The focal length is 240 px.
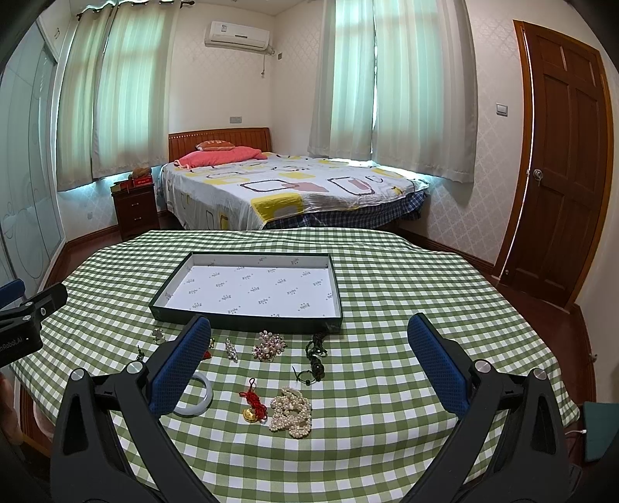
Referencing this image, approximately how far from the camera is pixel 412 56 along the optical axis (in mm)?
1263

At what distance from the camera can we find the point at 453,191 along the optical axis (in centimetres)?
154.3

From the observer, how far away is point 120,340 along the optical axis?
293mm

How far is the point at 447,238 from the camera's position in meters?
1.68

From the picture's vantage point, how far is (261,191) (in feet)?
3.13

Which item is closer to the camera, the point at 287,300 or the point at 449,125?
the point at 287,300

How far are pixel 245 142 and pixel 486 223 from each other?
9.131 ft

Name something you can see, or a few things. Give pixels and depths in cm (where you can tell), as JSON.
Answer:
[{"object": "tray", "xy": [248, 320], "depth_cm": 34.6}, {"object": "checked tablecloth", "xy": [387, 271], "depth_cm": 54.2}, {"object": "brooch", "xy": [269, 345], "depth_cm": 32.3}, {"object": "pearl strand", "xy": [291, 411]}]

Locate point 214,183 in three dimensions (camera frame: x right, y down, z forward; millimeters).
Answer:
(-477, -332, 1102)

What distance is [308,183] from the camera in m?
1.16

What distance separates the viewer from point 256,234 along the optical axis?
743 millimetres

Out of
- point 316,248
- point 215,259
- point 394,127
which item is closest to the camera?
point 215,259

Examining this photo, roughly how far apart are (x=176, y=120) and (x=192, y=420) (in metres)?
2.91

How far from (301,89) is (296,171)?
63.44 inches

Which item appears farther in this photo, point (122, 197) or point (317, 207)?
point (122, 197)

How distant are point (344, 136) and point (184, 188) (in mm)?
1455

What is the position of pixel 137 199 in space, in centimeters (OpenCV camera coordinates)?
(-166.7, -48.5, 182.6)

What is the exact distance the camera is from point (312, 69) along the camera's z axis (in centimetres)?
212.9
